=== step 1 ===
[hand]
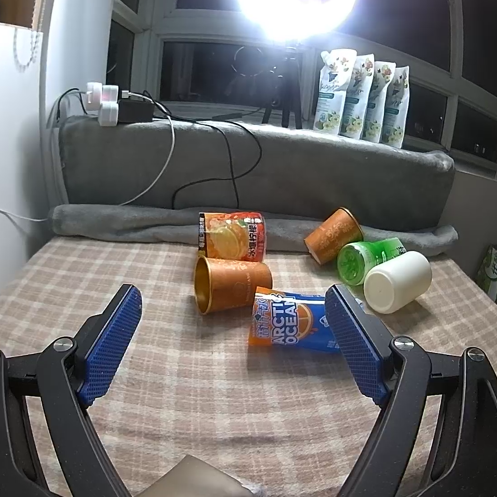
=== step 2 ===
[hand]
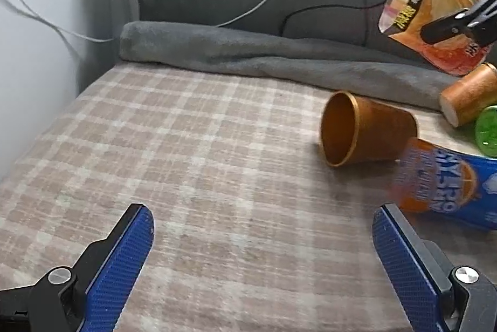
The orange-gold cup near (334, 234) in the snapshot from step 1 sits 0.418 m from the camera.
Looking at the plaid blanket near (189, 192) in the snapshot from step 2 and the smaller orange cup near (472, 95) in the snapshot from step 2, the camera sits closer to the plaid blanket.
